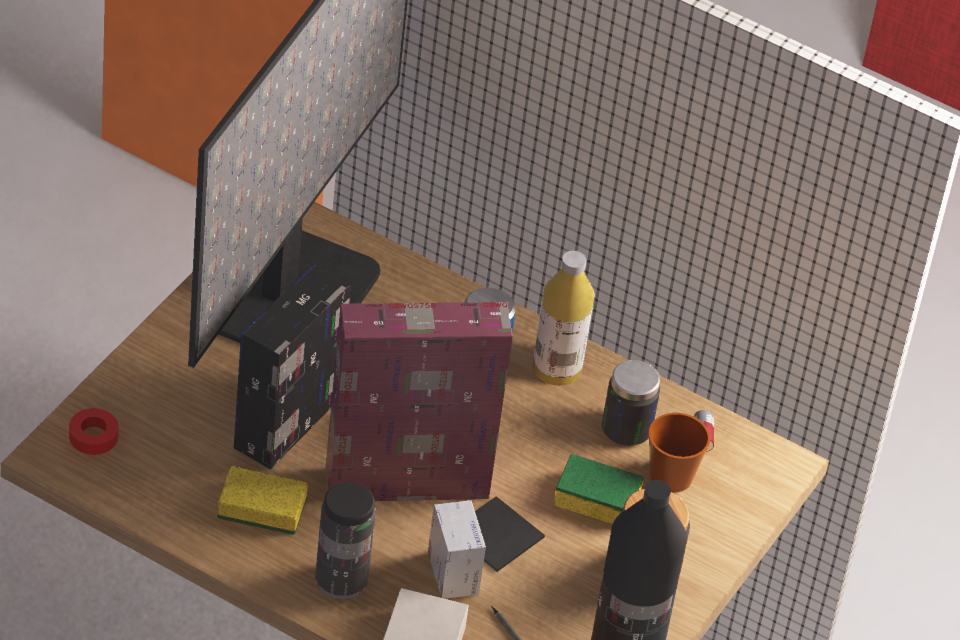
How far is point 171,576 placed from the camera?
5161 millimetres

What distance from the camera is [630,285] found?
4715mm

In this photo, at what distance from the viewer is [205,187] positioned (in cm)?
406.1

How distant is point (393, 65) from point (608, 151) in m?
0.306

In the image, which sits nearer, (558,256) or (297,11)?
(558,256)

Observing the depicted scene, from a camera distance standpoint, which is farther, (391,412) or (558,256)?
(558,256)

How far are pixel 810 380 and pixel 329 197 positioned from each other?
1339 mm

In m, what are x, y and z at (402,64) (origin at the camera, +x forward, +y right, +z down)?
(4.696, -0.104, -0.344)

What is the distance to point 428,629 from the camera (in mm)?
4145

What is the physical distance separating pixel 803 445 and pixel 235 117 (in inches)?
41.49

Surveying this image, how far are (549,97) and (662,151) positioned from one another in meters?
0.171

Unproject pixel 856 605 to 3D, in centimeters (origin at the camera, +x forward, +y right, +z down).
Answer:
(524.6, 56.6, 42.9)

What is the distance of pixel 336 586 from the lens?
4199 millimetres

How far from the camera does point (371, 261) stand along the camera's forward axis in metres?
4.614

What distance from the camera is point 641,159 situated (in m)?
4.558

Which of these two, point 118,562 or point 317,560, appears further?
point 118,562

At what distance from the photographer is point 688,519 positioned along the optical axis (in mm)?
4219

